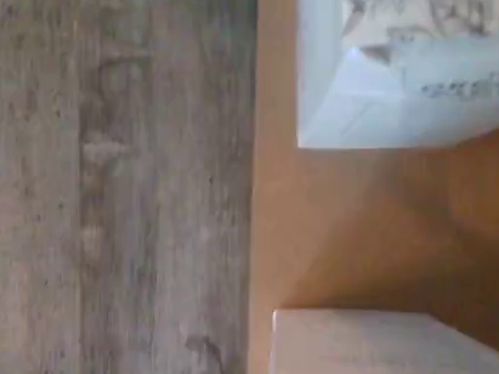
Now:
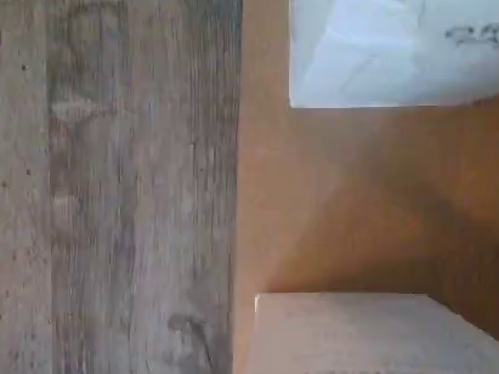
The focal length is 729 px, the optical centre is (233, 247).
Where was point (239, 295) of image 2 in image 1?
[253, 313]
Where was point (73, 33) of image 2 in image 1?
[103, 83]
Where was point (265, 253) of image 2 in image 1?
[276, 275]
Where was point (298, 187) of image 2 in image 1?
[304, 217]
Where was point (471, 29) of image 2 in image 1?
[441, 86]
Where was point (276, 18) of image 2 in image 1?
[285, 71]
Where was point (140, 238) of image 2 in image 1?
[160, 266]
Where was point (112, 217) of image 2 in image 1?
[135, 247]
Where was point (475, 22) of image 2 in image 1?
[444, 81]
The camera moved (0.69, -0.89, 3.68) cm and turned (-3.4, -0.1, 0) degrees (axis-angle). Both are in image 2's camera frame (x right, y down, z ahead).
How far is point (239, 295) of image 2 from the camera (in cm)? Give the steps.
In image 1: (253, 313)
Lens distortion: small
With the camera's turn undone = (253, 313) rotated by (3.4, 0.1, 0) degrees = (254, 270)
Parallax in y = 270 - 295 = -25 px
Pixels from centre = 270 - 247 = 23 px
Depth = (focal length · move down - pixels from centre · move ahead) / parallax = (729 · (-0.89) - 23 · 3.68) / (-25) = (-648.81 - 84.64) / (-25) = -733.45 / (-25) = 29.3 cm
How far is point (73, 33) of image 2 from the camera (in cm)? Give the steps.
In image 1: (103, 83)
Lens distortion: small
With the camera's turn undone = (103, 83) rotated by (3.4, 0.1, 0) degrees = (102, 37)
Parallax in x = 102 - 73 = 29 px
Pixels from centre = 102 - 233 = -131 px
Depth = (focal length · move right - pixels from centre · move ahead) / parallax = (729 · 0.69 - (-131) · 3.68) / 29 = (503.01 - (-482.08)) / 29 = 985.09 / 29 = 34.0 cm
